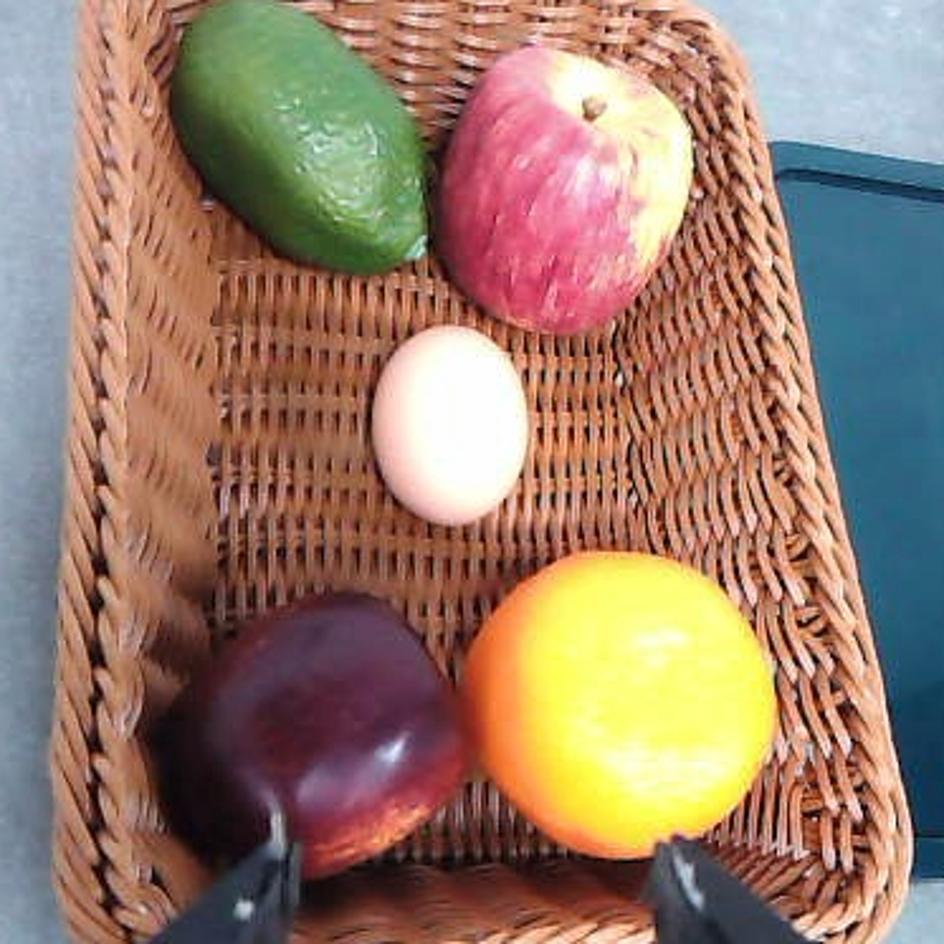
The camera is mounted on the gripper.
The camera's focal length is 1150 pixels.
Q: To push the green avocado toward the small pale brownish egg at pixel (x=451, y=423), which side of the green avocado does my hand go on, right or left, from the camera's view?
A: left
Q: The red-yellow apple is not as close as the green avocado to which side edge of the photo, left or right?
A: left
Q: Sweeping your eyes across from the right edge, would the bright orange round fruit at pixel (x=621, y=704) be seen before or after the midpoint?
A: before
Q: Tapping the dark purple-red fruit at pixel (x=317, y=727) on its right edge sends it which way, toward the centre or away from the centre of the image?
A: away from the centre
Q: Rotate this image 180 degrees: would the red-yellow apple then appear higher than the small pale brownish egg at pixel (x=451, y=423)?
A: no
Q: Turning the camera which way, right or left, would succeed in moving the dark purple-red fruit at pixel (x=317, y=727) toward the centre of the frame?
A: left
